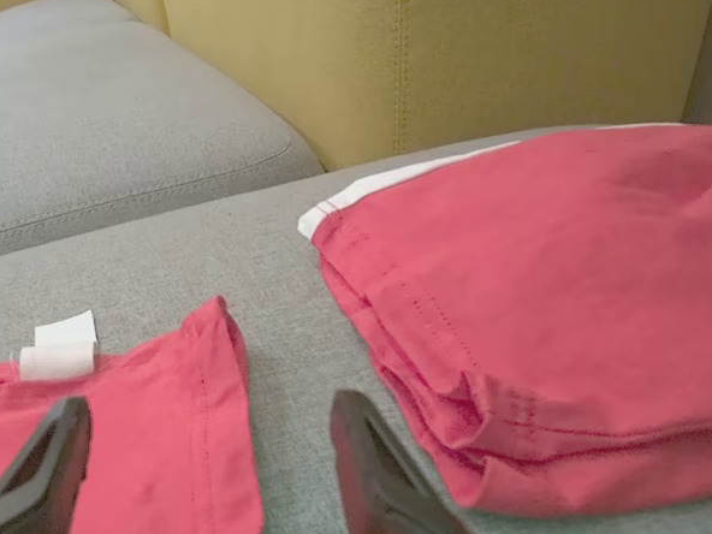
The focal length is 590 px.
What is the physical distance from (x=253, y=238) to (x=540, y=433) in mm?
179

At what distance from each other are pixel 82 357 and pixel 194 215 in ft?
0.564

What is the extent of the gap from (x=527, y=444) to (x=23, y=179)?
0.493m

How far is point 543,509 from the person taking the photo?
0.493 feet

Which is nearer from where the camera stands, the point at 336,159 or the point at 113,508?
the point at 113,508

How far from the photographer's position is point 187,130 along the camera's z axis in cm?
57.2

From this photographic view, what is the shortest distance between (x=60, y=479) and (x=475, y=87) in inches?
19.73

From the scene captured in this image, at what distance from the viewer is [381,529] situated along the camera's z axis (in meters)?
0.081

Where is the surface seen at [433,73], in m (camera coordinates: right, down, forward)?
(0.055, -0.148, 0.521)

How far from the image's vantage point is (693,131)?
0.849 feet

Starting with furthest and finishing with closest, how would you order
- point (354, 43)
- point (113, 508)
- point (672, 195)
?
point (354, 43)
point (672, 195)
point (113, 508)

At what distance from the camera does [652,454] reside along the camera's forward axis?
160 millimetres

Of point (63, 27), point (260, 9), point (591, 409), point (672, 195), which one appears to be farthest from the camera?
point (63, 27)

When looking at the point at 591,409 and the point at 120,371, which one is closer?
the point at 591,409

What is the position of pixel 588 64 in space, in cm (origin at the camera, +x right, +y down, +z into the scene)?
(17.7, -15.7, 55.8)

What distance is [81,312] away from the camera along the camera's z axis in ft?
0.787

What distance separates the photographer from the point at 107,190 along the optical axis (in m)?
0.496

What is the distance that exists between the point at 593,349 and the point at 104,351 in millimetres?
161

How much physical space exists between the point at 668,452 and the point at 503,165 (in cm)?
12.6

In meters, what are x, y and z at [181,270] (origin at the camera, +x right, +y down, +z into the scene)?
(-0.081, 0.000, 0.272)

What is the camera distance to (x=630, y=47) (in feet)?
1.868

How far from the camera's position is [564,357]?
0.584 feet

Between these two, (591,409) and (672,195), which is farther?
(672,195)
